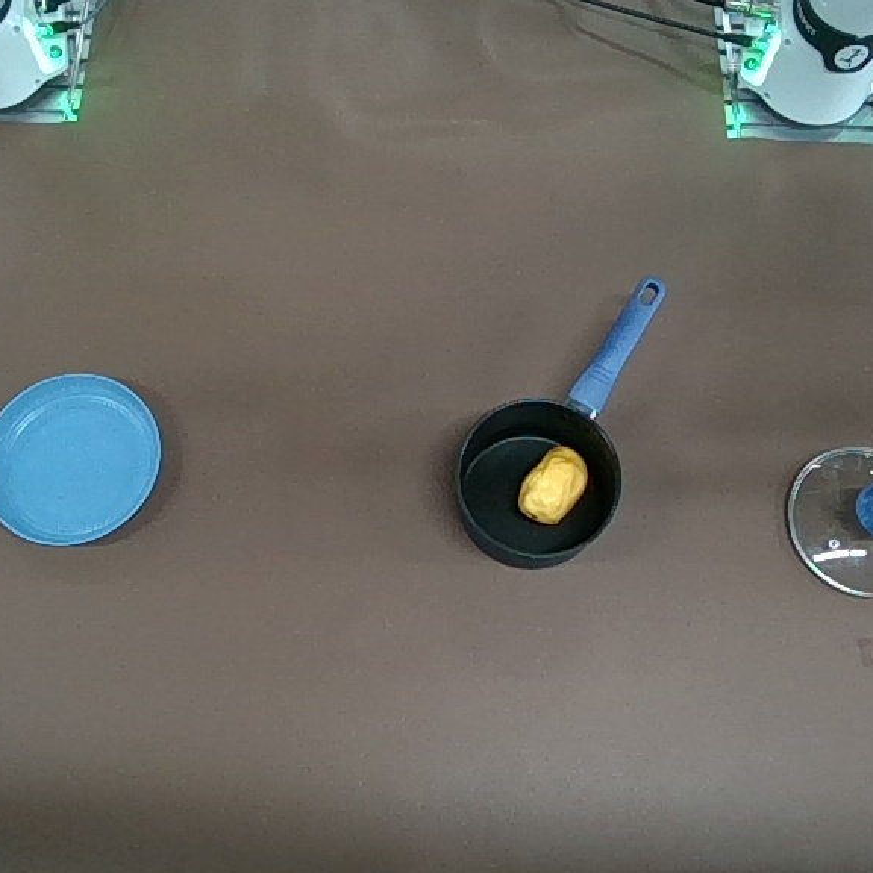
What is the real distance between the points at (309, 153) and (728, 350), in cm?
56.1
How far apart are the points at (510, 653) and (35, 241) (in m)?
0.743
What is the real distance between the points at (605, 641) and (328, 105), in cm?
73.8
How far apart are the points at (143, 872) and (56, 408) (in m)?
0.507
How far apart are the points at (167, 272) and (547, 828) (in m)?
0.757
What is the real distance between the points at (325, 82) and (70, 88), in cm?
33.0
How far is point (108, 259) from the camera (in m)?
1.190
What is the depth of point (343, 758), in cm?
100.6
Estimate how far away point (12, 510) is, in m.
1.079
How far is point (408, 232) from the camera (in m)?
1.203
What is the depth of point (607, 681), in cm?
103.0
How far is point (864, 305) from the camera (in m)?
1.171
